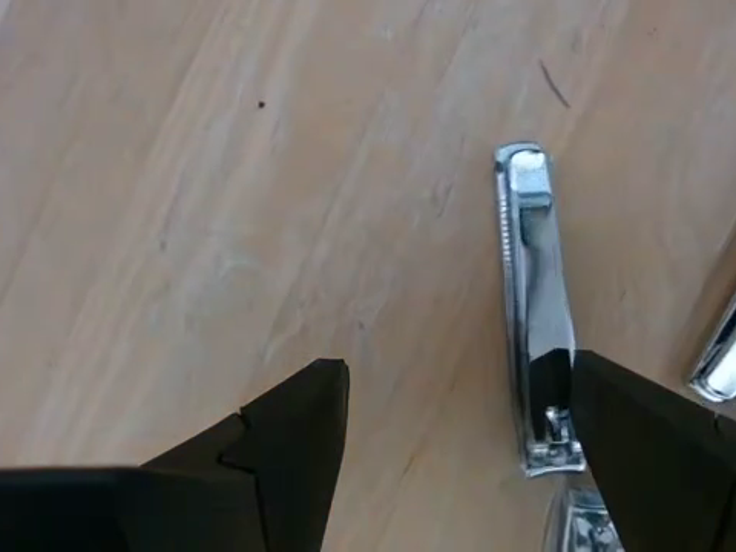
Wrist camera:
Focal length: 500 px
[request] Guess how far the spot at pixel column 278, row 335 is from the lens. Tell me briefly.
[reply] Somewhere near 12.7 centimetres.
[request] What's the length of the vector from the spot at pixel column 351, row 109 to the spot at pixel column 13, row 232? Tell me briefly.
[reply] Estimated: 9.2 centimetres.
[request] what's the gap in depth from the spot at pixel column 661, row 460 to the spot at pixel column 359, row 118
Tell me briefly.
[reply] It's 5.6 centimetres farther away.
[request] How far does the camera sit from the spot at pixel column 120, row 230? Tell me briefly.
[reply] Approximately 13.1 centimetres.
